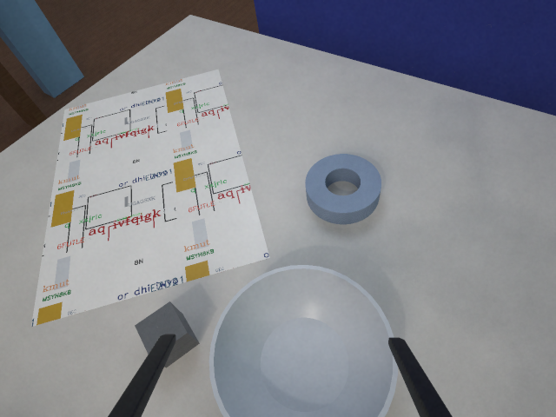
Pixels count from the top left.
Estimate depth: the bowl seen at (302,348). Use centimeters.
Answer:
About 26.4 centimeters.
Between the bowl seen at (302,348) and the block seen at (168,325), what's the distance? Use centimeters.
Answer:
Straight line: 9.9 centimeters.
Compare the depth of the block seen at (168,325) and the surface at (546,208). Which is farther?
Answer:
The surface at (546,208) is the farther one.
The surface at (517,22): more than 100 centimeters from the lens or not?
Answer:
no
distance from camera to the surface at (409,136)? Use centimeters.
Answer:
Estimated at 37.4 centimeters.
